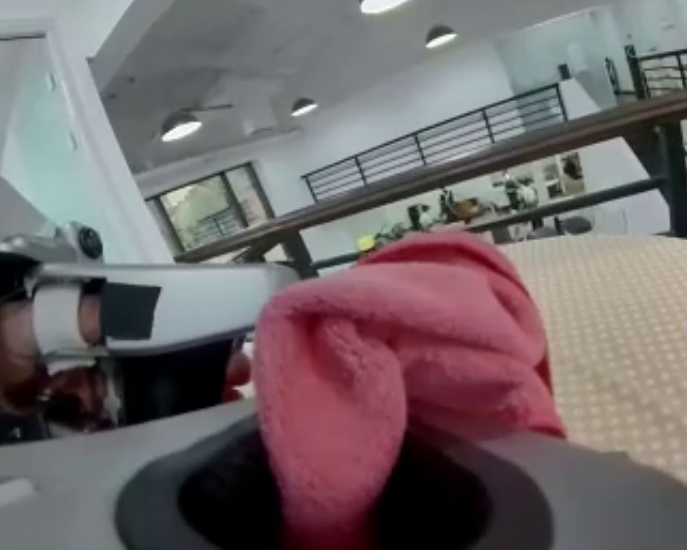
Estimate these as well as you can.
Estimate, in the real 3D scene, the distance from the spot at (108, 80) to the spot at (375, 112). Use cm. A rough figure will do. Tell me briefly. Between the spot at (108, 80) and the spot at (375, 112), the distance is 614 centimeters.
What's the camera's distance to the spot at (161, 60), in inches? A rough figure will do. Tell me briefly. Along the camera's viewing axis, the spot at (161, 60) is 148 inches out.
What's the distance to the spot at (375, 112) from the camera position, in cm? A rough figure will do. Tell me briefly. From the lens, the spot at (375, 112) is about 671 centimeters away.
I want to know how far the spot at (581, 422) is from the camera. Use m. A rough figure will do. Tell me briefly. The distance between the lens and the spot at (581, 422) is 0.33 meters.
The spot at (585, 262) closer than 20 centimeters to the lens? No
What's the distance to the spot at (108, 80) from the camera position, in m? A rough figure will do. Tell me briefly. Looking through the camera, the spot at (108, 80) is about 1.56 meters away.
